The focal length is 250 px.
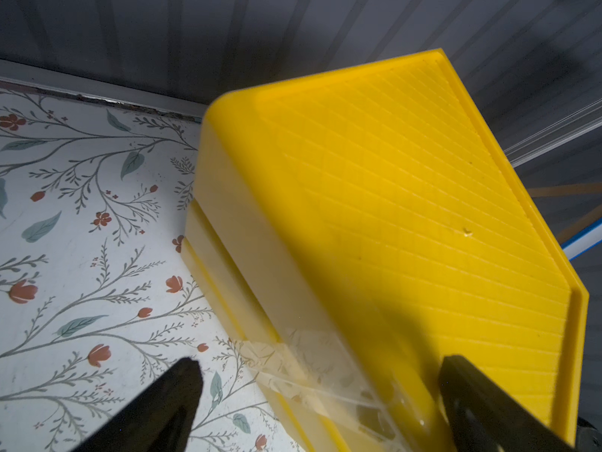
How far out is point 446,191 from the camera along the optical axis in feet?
0.44

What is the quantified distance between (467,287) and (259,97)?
122 millimetres

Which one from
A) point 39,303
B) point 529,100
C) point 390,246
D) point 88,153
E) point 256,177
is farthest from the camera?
point 529,100

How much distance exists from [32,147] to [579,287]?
463 mm

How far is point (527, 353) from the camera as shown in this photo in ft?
0.41

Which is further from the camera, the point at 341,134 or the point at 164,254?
the point at 164,254

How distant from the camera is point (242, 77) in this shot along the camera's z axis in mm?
329

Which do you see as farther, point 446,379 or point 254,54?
point 254,54

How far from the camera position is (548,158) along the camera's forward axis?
0.57 meters

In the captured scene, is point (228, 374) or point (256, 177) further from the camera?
point (228, 374)

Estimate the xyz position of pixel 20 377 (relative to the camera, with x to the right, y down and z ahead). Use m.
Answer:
(-0.208, 0.105, 0.201)

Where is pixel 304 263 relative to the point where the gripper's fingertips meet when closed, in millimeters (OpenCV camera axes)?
(-5, -39, -13)

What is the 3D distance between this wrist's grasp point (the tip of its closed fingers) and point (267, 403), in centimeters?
21.0

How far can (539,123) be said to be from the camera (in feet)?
1.72

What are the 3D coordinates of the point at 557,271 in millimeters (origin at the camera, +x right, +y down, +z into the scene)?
(186, 30, 171)

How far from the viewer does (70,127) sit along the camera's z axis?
10.36 inches

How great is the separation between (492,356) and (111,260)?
0.30 metres

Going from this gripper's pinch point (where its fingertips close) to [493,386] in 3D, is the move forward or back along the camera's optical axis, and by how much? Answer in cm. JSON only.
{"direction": "back", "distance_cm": 2.2}

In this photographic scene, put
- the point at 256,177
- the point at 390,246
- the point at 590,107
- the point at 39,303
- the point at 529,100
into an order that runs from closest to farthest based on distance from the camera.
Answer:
1. the point at 256,177
2. the point at 390,246
3. the point at 39,303
4. the point at 529,100
5. the point at 590,107

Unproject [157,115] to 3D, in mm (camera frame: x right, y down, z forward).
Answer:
(-169, -122, 310)

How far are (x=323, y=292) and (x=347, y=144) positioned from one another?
0.199 ft

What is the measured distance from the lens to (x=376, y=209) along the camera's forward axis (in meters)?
0.10

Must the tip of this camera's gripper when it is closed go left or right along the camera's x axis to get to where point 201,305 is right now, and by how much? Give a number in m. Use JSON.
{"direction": "left", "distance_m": 0.106}

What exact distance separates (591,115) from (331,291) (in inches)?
29.75

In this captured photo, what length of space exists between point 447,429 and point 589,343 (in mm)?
731

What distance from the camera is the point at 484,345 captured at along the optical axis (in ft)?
0.36

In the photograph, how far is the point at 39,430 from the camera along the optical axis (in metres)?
0.20
